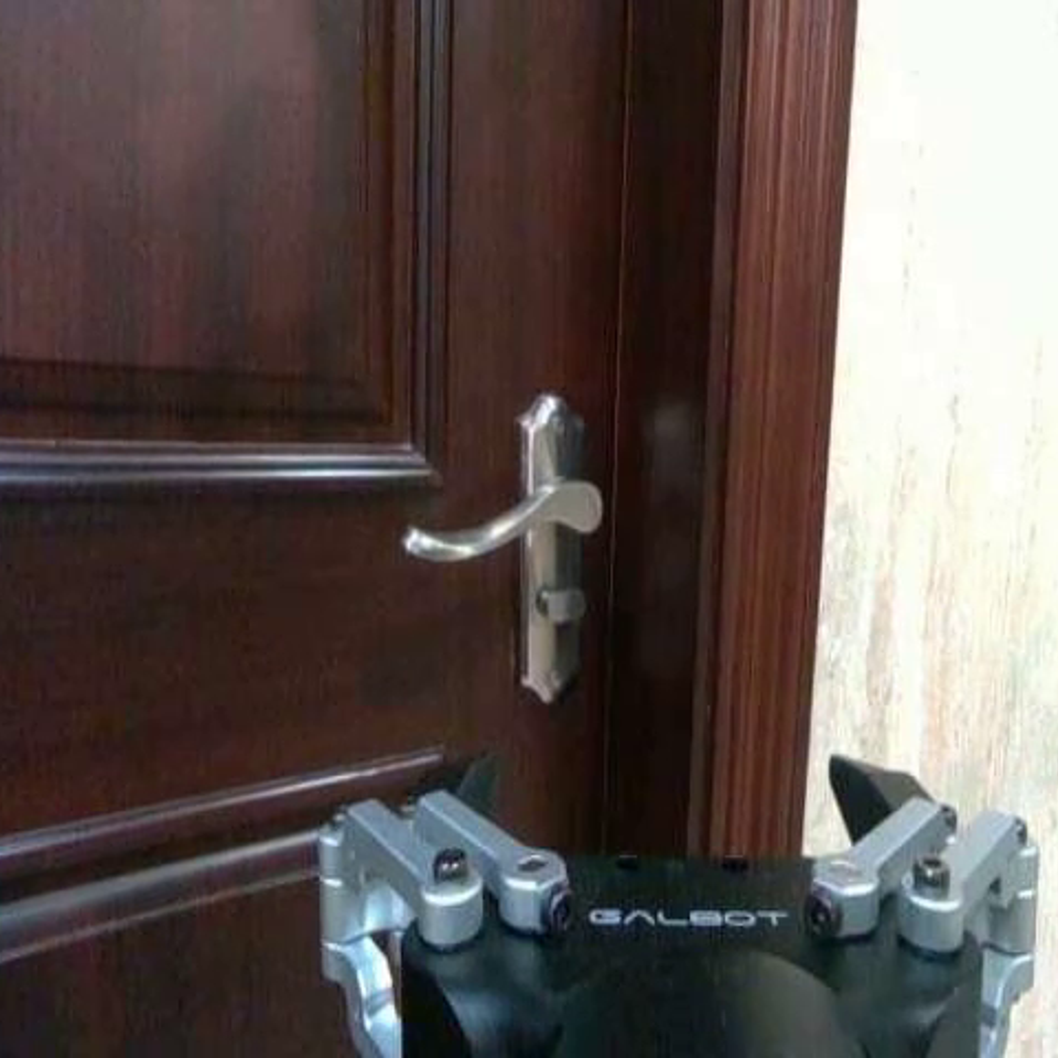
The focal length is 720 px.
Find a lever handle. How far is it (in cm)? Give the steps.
Pixel: (571, 505)
Edge pixels: (403, 543), (601, 500)
Size in pixels = sqrt((601 - 403)**2 + (543 - 500)**2) = 203 px
True size ~ 11.4 cm
Depth = focal length * true size / size in pixels = 720 * 11.4 / 203 = 40.4 cm
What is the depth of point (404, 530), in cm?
41.1
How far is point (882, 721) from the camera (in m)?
0.498
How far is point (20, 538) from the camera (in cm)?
32.4
